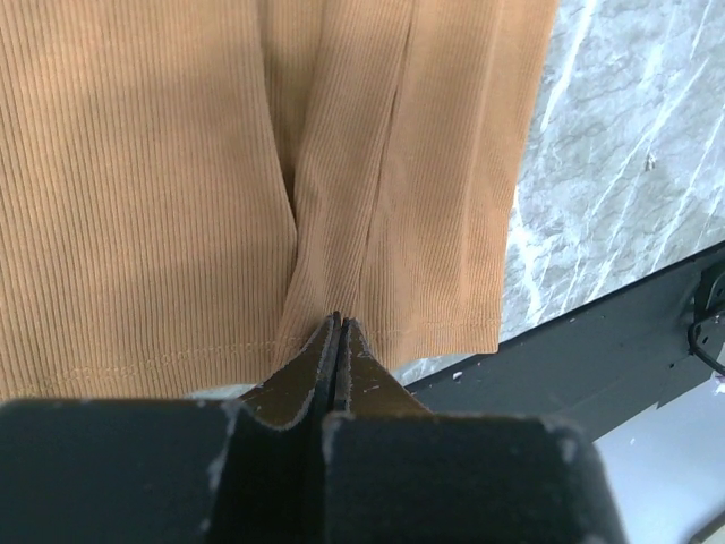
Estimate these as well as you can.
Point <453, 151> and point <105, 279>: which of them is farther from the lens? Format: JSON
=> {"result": "point <453, 151>"}
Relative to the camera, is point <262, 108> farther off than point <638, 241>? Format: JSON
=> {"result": false}
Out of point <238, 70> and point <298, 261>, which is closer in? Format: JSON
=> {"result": "point <238, 70>"}
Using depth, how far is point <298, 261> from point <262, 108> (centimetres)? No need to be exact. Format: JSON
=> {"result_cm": 5}
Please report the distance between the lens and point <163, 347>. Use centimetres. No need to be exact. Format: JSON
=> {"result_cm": 14}
